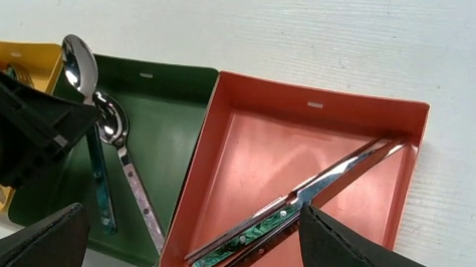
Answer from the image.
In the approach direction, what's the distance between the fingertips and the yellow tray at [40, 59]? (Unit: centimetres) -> 32.8 cm.
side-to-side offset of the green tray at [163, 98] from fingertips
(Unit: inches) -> Left 1.9 in.
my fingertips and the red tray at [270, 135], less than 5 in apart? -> No.
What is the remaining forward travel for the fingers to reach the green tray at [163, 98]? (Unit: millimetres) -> 270 mm.
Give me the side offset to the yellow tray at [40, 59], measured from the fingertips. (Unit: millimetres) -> Left 204 mm.
